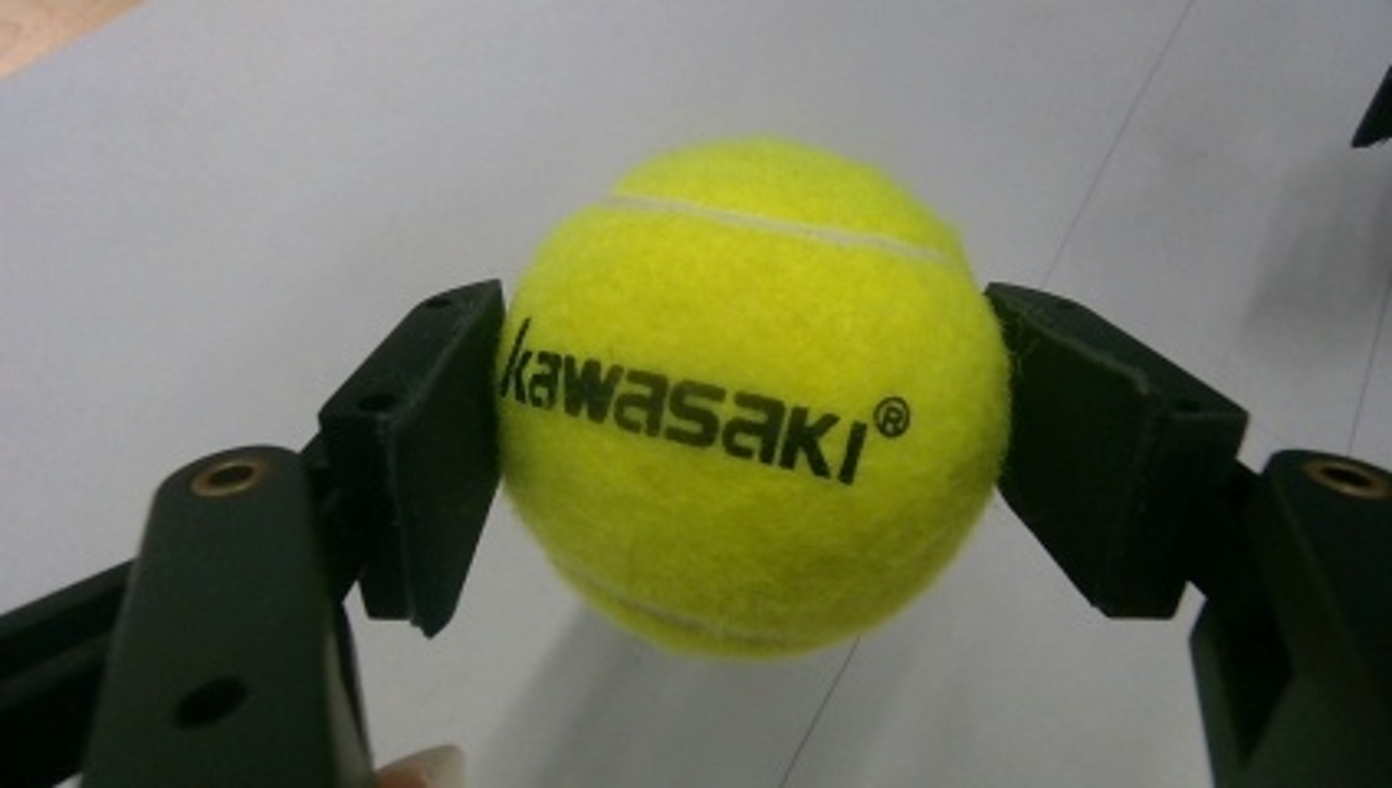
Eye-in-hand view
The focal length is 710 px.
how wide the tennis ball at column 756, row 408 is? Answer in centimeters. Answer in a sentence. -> Edge to edge, the tennis ball at column 756, row 408 spans 6.7 cm.
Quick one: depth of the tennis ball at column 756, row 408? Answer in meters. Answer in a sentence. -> In this image, the depth of the tennis ball at column 756, row 408 is roughly 0.083 m.
